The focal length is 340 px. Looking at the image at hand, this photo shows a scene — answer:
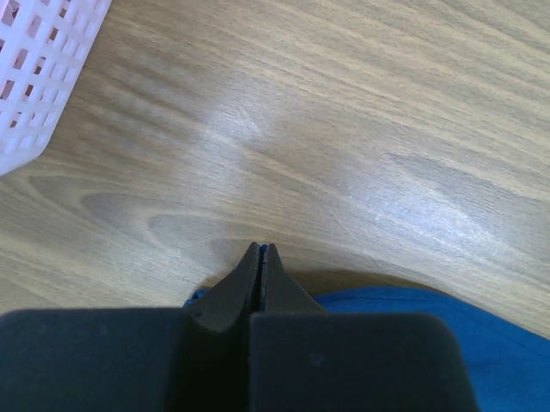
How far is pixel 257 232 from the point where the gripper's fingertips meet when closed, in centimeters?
2.6

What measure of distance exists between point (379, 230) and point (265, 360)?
15.4 centimetres

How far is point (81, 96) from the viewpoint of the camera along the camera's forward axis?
0.16 metres

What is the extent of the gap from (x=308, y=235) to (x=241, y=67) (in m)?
0.09

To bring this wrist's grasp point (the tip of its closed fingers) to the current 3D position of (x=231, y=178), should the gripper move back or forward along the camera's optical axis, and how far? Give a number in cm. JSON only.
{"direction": "forward", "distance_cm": 2.1}

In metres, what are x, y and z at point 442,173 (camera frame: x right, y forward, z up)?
(0.084, 0.171, 0.019)

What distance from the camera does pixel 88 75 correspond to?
0.16m

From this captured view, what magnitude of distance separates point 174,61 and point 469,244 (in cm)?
17.6

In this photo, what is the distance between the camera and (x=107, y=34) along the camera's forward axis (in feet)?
0.52

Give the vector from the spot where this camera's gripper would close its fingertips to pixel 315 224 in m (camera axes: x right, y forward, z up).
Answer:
(0.026, 0.025, 0.011)

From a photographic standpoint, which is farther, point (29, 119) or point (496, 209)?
point (496, 209)

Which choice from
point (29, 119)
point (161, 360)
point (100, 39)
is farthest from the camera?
point (100, 39)

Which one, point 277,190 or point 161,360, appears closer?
point 161,360

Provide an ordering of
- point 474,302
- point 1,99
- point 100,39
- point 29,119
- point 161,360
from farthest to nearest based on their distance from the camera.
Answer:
point 474,302 → point 100,39 → point 29,119 → point 1,99 → point 161,360

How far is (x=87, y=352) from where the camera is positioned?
0.03m

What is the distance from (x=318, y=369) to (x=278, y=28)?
0.17 metres

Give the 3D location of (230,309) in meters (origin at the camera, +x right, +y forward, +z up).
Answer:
(-0.011, 0.078, -0.023)

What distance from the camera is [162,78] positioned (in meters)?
0.16

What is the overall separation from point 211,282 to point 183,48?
11.8 cm

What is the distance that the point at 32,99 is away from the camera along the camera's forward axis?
121mm

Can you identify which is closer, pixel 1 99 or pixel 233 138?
pixel 1 99

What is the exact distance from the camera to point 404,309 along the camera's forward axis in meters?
0.18

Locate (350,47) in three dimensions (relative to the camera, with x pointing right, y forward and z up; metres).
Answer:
(0.035, 0.161, 0.079)

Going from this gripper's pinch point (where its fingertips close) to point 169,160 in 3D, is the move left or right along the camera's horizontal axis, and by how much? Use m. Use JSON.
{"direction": "left", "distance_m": 0.047}

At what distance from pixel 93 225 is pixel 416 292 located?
17.3 centimetres

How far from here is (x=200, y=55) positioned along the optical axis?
0.16 meters

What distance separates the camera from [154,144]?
16.7cm
